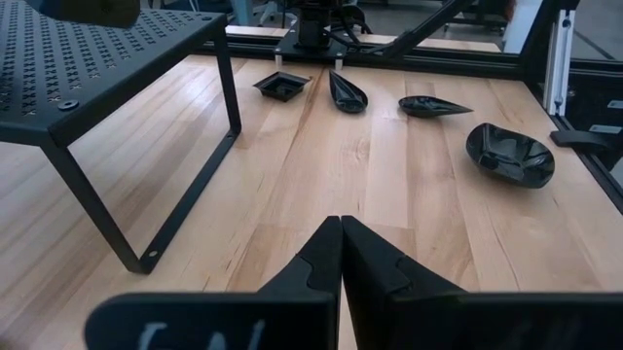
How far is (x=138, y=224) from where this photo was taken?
0.283m

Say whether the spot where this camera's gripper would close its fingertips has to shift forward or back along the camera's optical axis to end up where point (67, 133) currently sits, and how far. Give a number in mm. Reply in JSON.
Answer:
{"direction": "forward", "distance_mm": 50}

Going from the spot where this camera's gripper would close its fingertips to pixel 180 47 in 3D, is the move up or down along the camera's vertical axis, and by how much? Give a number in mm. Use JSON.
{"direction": "up", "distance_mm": 122}

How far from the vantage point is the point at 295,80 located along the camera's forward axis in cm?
47.9

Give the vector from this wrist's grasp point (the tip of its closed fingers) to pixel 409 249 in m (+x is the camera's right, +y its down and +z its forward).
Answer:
(0.070, 0.041, 0.156)

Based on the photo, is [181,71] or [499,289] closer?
[499,289]

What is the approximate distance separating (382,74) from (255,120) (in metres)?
0.244

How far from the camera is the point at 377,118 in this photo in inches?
16.74

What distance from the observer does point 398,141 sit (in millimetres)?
386

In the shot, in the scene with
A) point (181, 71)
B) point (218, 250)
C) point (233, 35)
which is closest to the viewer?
point (218, 250)

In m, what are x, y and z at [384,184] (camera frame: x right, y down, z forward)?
(0.074, 0.007, 0.327)

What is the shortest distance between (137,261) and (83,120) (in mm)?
114

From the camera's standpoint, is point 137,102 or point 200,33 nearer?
point 200,33

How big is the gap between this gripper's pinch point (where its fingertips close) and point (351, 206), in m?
0.195

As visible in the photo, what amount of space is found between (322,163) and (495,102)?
0.301 metres

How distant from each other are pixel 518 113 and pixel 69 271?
21.48 inches

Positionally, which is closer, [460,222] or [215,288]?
[215,288]

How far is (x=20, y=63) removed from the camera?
0.212 meters

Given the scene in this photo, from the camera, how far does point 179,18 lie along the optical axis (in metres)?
0.292

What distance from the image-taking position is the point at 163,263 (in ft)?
0.830

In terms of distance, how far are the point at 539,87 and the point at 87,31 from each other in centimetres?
58.9

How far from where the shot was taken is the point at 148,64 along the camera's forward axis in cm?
21.3

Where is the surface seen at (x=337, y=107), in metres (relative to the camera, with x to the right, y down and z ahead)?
(0.033, -0.100, 0.447)

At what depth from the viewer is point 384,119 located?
0.426m

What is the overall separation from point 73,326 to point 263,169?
0.665 ft

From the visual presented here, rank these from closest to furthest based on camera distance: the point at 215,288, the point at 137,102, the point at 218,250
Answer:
the point at 215,288 < the point at 218,250 < the point at 137,102

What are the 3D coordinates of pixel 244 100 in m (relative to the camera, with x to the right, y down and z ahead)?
(-0.101, -0.113, 0.460)
